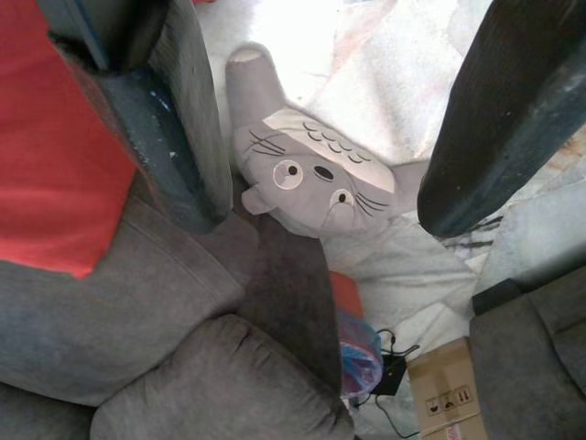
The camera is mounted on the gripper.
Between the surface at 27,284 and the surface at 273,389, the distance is 14.2 in.
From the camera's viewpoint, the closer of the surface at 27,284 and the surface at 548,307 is the surface at 27,284.
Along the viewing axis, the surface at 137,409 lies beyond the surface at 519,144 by 21.1 in.
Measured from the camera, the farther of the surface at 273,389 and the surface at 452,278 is the surface at 452,278.
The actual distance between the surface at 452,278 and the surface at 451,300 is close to 3.8 in.
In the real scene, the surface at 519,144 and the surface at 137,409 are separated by 27.4 in, point to point.
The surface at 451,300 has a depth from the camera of 42.8 in.
